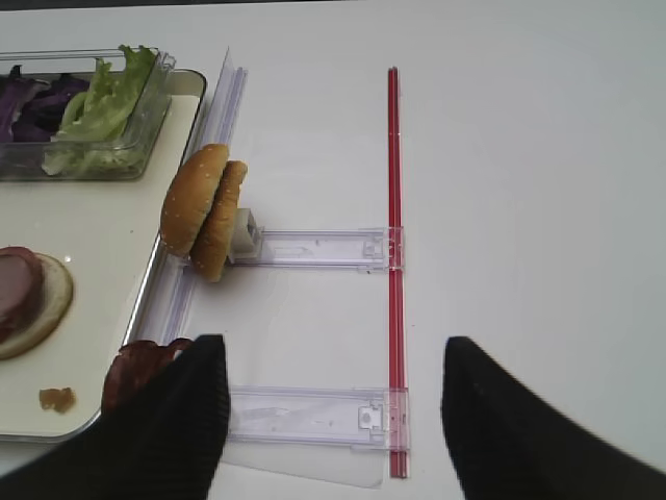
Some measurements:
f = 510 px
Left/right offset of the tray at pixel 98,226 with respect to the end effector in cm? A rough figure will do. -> The sideways correction needed to align the end effector with the tray at pixel 98,226 is 20 cm to the left.
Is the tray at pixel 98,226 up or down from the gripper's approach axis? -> In the gripper's own frame, pointing straight at the tray at pixel 98,226 requires the gripper to move down.
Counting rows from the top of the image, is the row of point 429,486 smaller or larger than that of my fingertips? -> The row number is larger for point 429,486.
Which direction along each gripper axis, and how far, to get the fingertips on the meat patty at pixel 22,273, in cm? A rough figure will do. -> Measured from the fingertips in the gripper's own frame, the meat patty at pixel 22,273 lies 22 cm to the left, 9 cm down and 24 cm forward.
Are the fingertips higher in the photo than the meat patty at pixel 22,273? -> No.
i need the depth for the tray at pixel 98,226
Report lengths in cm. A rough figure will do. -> Seen from the camera, the tray at pixel 98,226 lies at a depth of 43 cm.
